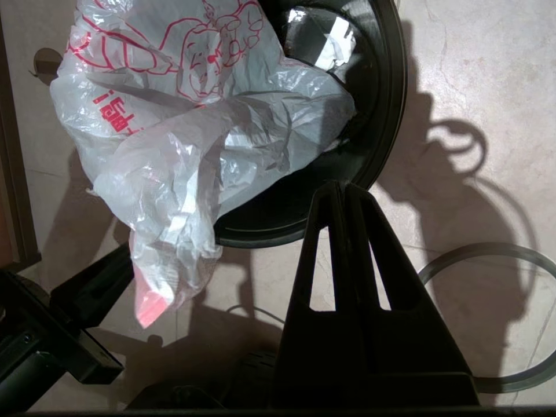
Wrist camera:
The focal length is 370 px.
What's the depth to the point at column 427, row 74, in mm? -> 462 mm or so.
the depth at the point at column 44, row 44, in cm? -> The depth is 62.2 cm.
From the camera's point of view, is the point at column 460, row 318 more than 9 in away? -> yes
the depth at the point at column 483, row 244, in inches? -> Estimated at 20.0 in.
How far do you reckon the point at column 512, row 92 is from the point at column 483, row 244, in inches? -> It's about 8.3 in.
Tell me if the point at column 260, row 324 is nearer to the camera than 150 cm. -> yes
